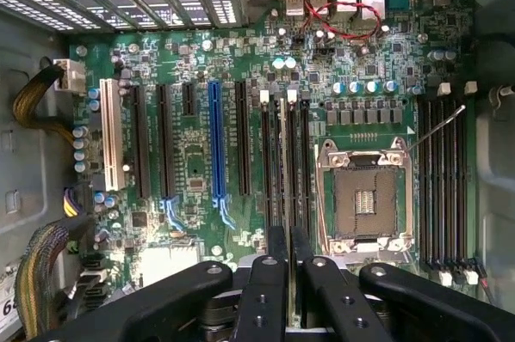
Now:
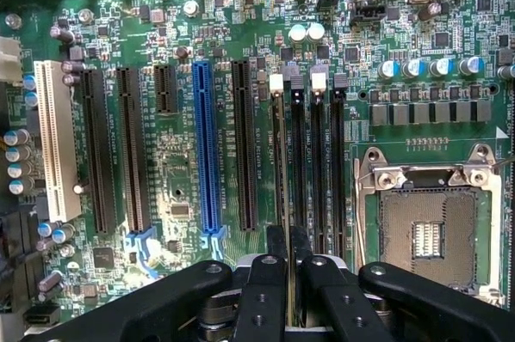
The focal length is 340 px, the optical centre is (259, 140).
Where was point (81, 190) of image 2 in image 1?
[128, 168]
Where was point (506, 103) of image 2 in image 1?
[413, 111]
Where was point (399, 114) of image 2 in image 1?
[344, 117]
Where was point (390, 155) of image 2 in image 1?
[339, 145]
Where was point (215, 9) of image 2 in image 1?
[223, 46]
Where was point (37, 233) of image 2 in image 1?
[94, 200]
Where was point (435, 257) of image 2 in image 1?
[370, 214]
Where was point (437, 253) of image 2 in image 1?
[372, 211]
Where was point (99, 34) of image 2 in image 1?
[142, 61]
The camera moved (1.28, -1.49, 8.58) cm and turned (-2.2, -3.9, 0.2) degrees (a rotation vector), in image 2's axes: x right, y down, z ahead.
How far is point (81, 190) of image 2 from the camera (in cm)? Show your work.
Match in image 1: (128, 168)
Lens distortion: small
Without the rotation = (128, 168) rotated by (2.2, 3.9, -0.2) degrees = (154, 155)
Shift in x = 154 − 81 = 73 px
Pixels from centre = 154 − 259 = -105 px
Depth = (focal length × move right − pixels from centre × move ahead) / shift = (340 × 1.28 − (-105) × 8.58) / 73 = (435.2 − (-900.9)) / 73 = 1336.1 / 73 = 18.3 cm
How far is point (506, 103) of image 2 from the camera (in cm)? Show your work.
Match in image 1: (413, 111)
Lens distortion: small
Without the rotation = (413, 111) rotated by (2.2, 3.9, -0.2) degrees = (442, 96)
Shift in x = 442 − 506 = -64 px
Pixels from centre = 442 − 259 = 183 px
Depth = (focal length × move right − pixels from centre × move ahead) / shift = (340 × 1.28 − 183 × 8.58) / (-64) = (435.2 − 1570.14) / (-64) = -1134.94 / (-64) = 17.7 cm
